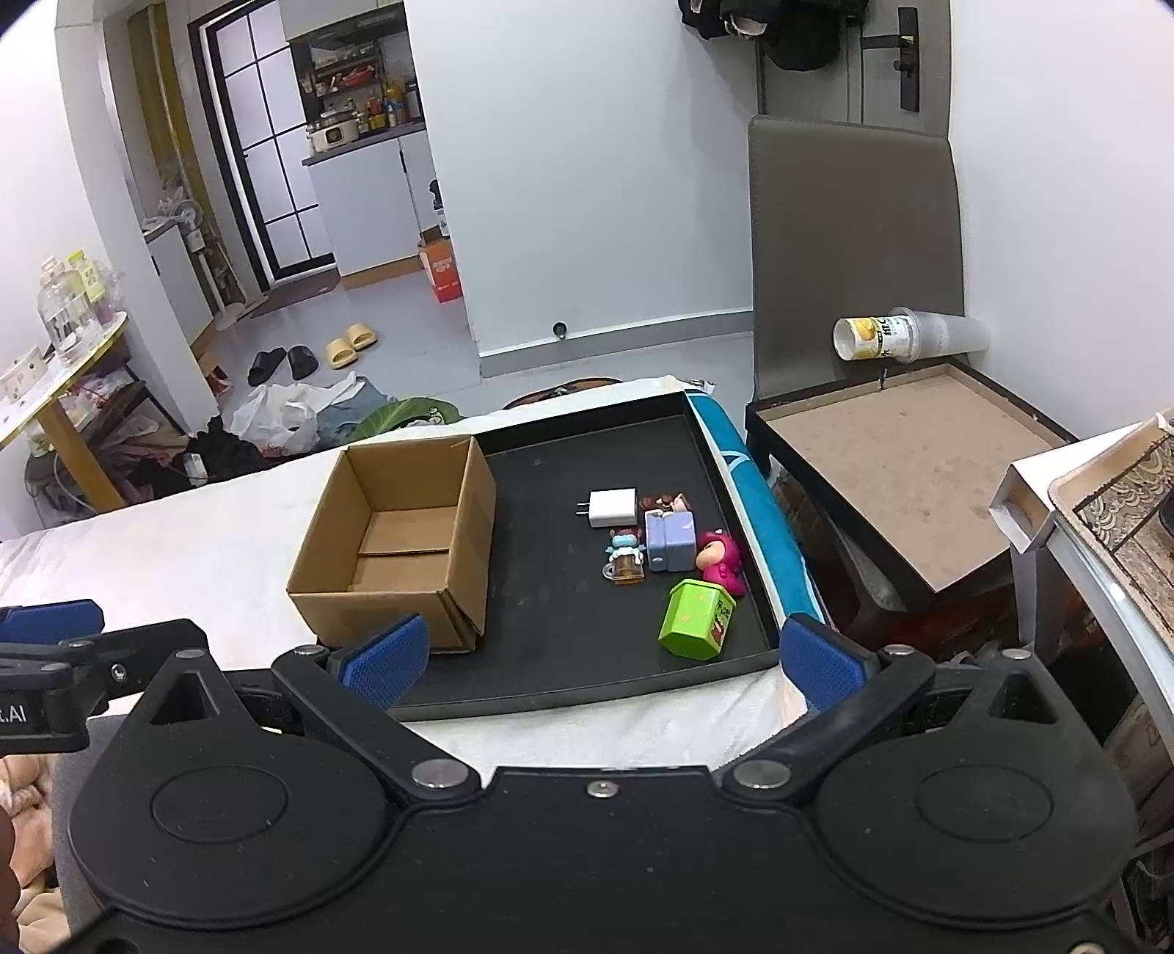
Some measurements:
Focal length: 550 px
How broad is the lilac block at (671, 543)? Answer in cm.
Roughly 4.6 cm

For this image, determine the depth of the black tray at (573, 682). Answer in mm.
Roughly 439 mm

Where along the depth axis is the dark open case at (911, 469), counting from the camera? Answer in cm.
Roughly 59.0 cm

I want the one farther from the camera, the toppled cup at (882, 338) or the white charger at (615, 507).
The toppled cup

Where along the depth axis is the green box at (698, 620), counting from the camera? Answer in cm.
Roughly 41.6 cm

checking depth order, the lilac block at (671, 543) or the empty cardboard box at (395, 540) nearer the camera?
The lilac block

